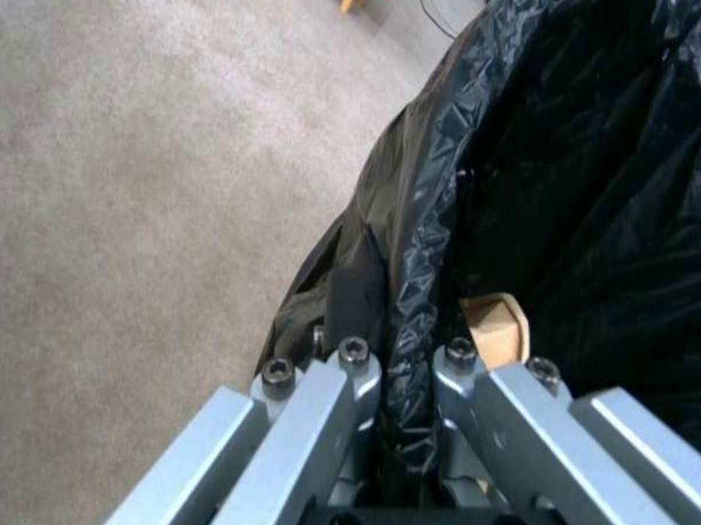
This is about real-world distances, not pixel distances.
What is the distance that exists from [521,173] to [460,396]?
0.12m

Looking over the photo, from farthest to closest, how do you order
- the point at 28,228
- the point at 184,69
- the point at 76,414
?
the point at 184,69 → the point at 28,228 → the point at 76,414

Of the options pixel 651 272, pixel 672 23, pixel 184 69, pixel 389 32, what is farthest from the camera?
pixel 389 32

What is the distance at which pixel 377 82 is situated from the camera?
135.2cm

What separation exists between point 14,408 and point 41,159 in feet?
0.97

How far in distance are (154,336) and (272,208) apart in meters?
0.32

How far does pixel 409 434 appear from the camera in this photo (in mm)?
97

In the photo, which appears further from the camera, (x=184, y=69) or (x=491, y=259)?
(x=184, y=69)

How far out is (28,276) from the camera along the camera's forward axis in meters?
0.50

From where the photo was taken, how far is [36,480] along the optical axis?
41.5 cm

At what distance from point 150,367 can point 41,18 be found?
21.87 inches

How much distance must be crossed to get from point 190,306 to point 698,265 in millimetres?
596

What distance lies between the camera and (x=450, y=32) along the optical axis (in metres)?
2.22

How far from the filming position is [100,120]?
0.66 m

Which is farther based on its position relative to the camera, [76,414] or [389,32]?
[389,32]

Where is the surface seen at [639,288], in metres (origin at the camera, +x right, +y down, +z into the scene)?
(0.148, 0.010, 0.194)

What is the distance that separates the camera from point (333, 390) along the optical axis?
85 mm

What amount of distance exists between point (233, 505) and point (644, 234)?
0.687 feet

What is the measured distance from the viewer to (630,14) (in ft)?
0.45

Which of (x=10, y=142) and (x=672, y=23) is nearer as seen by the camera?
(x=672, y=23)

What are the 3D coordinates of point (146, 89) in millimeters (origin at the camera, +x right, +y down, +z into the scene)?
(-409, -259, 751)

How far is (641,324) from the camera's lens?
0.642 feet

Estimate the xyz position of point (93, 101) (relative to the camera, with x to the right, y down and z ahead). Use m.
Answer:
(-0.460, -0.217, 0.670)
